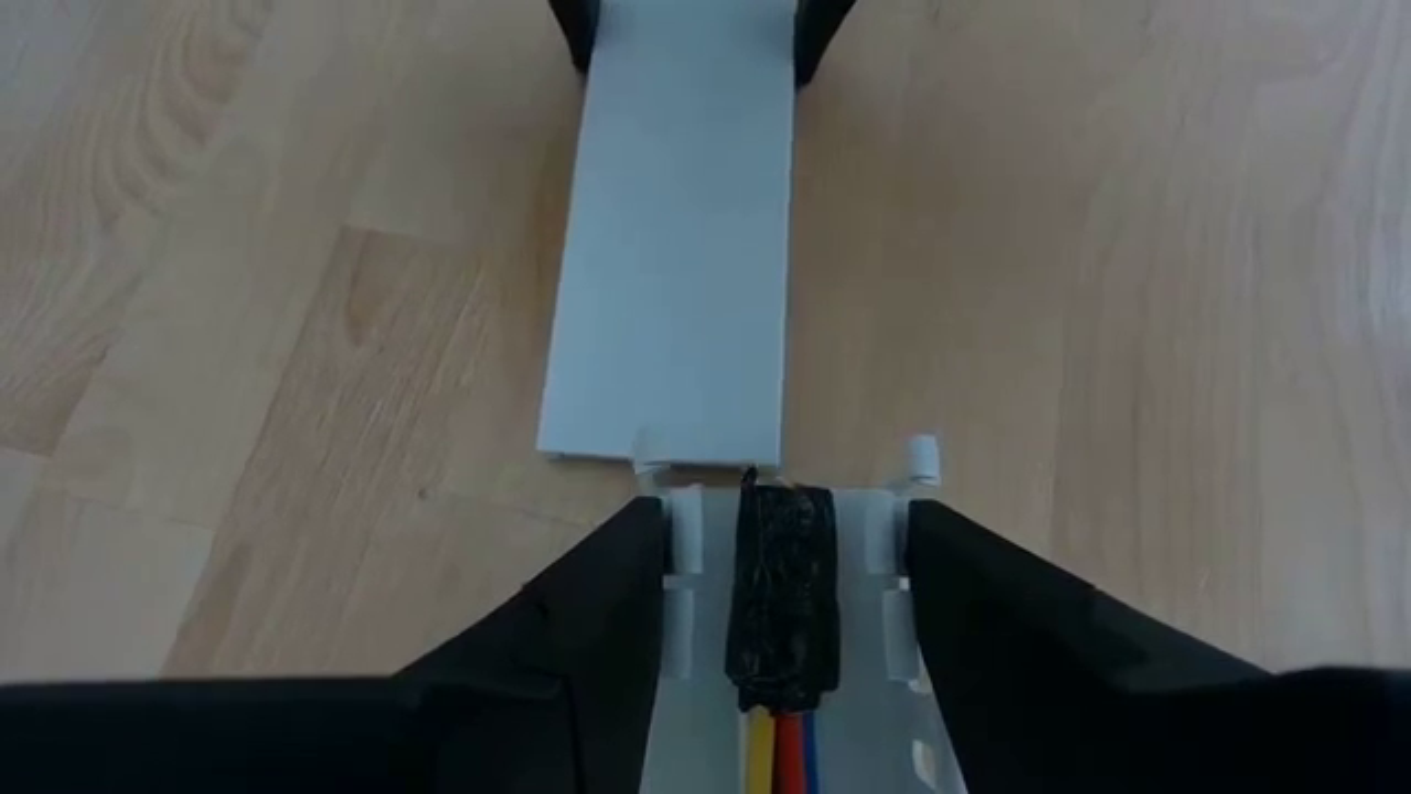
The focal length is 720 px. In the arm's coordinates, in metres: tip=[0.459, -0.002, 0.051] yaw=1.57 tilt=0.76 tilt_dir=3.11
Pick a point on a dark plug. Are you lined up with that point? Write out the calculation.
Dark plug: at (781, 589)
Going straight down, the gripper lands at: (777, 528)
Gap right in the image: about 0.001 m
Gap up in the image: about -0.009 m
Image right, in the arm's axes = (cos(yaw), sin(yaw)) = (cos(1.57), sin(1.57)) = (0.001, 1.000)
Image up, in the arm's axes = (-sin(yaw), cos(yaw)) = (-1.000, 0.001)
Move = gap right * image right + gap up * image up = 0.001 * (0.001, 1.000) + (-0.009) * (-1.000, 0.001) = (0.009, 0.001) m
New position = tip + move = (0.459, -0.002) + (0.009, 0.001) = (0.468, -0.001) m
Distance to move = sqrt(0.009^2 + 0.001^2) = 0.009 m
Lined up (within 0.02 m)? 0.009 < 0.02, so yes
